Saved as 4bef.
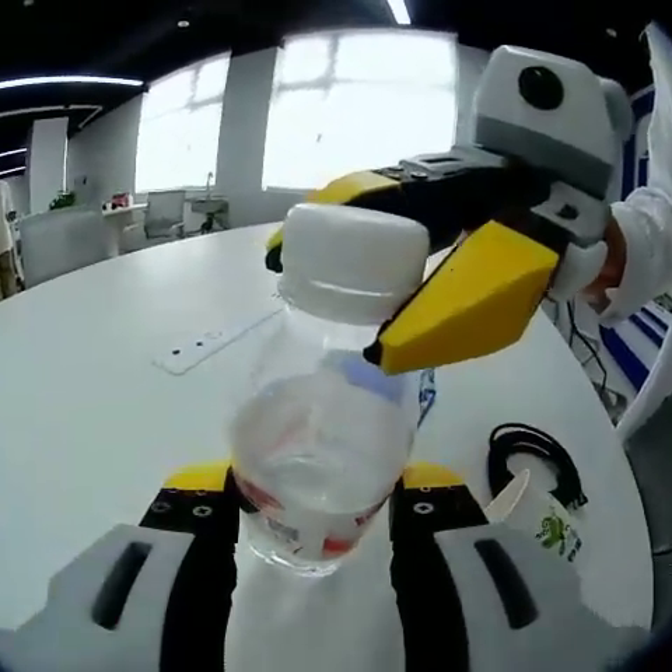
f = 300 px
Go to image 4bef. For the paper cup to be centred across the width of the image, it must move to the left.
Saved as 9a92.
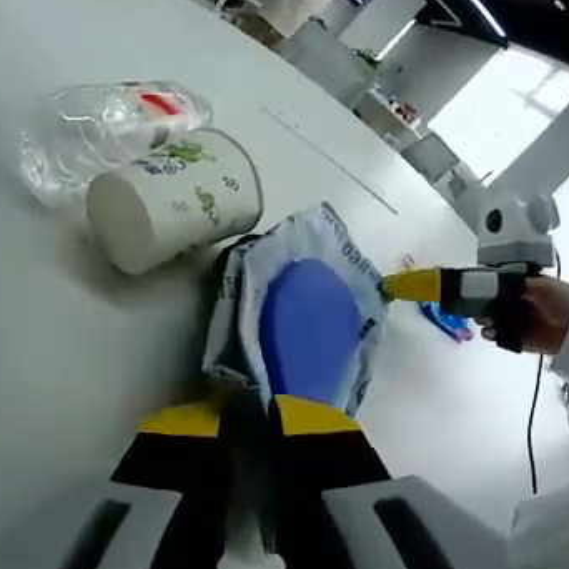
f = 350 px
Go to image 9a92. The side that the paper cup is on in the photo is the left.
